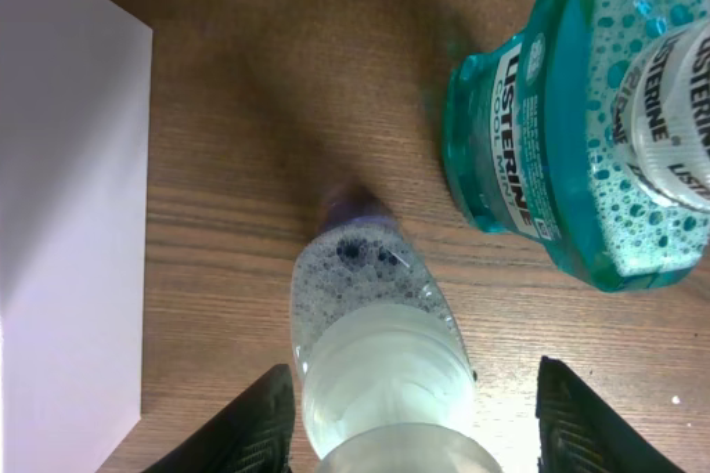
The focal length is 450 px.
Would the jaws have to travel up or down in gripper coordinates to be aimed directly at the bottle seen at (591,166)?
up
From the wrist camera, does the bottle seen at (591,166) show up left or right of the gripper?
right
